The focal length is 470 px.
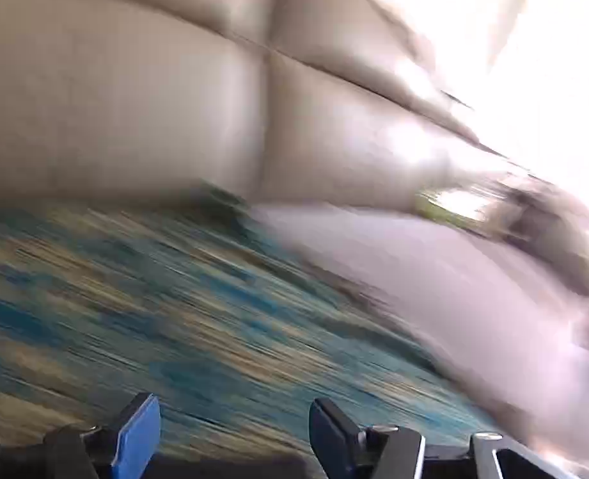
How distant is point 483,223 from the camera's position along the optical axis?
46.08 inches

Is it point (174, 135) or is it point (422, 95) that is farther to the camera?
point (422, 95)

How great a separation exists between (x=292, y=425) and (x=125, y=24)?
43.5 cm

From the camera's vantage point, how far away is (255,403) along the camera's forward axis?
0.916 feet

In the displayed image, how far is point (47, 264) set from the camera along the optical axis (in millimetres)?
324

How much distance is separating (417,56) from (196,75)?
0.585m

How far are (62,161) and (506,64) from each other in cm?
169.9

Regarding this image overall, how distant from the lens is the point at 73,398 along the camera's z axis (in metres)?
0.216

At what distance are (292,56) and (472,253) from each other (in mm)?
499

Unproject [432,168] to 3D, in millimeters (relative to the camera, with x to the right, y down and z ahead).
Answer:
(322, -167, 1081)

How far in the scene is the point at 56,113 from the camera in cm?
42.2

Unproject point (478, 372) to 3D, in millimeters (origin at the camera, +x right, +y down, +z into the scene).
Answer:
(194, 132, 460)

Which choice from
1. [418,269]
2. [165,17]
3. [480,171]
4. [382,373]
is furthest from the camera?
[480,171]

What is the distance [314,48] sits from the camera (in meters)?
0.737

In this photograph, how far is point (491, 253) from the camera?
974 mm

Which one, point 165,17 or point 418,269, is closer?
point 165,17

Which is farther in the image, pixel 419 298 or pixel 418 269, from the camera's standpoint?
pixel 418 269

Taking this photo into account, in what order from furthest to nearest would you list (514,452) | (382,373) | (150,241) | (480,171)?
1. (480,171)
2. (150,241)
3. (382,373)
4. (514,452)

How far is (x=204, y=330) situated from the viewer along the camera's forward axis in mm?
327

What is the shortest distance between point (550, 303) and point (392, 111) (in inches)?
19.39

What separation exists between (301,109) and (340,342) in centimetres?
43.8

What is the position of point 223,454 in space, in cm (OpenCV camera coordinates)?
(-3.5, 11.1, 23.0)

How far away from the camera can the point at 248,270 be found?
0.453 meters
